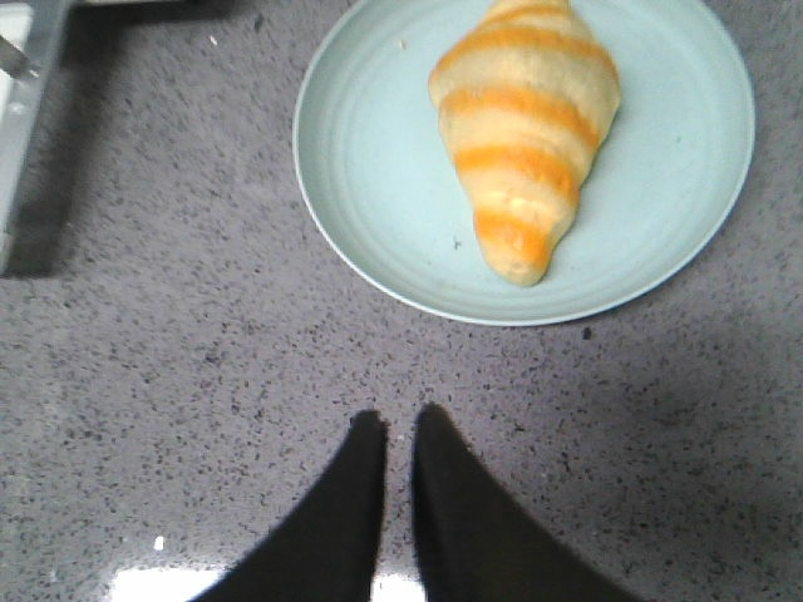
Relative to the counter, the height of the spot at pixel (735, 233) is 0 cm.
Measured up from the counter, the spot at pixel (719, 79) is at 2 cm.
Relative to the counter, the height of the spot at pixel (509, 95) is 5 cm.
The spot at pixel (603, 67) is 4 cm above the counter.
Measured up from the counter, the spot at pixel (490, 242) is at 2 cm.
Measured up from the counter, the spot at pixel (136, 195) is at 0 cm.
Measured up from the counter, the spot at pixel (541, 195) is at 3 cm.
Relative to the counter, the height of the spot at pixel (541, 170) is 4 cm.
